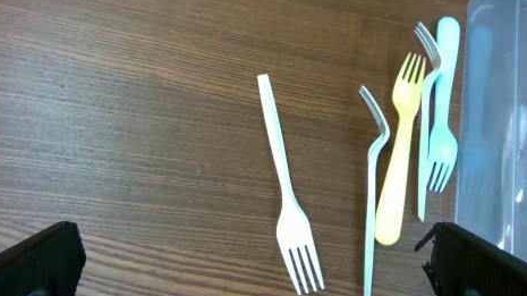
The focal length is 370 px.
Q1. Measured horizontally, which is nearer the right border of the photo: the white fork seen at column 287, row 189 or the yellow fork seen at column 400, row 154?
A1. the yellow fork

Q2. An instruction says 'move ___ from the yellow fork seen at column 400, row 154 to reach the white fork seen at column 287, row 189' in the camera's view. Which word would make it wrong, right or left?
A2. right

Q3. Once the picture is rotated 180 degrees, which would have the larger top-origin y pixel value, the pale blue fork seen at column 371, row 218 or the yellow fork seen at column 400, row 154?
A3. the yellow fork

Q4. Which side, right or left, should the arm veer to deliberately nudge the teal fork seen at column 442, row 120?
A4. right

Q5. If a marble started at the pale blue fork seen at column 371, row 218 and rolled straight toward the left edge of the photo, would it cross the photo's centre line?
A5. yes

